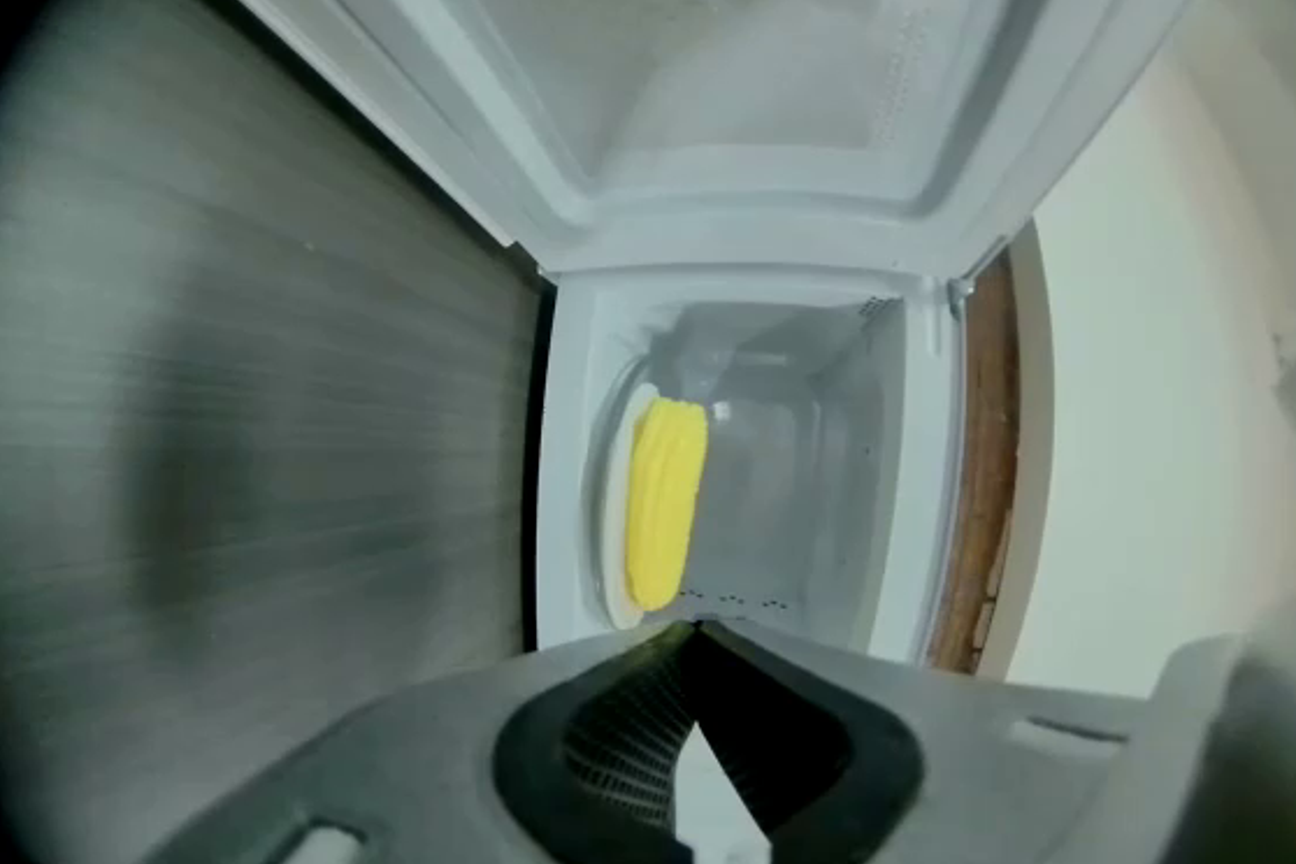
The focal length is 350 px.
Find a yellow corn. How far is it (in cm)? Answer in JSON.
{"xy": [670, 440], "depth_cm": 23.3}
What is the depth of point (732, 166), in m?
0.11
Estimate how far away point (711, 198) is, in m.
0.13
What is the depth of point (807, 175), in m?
0.11
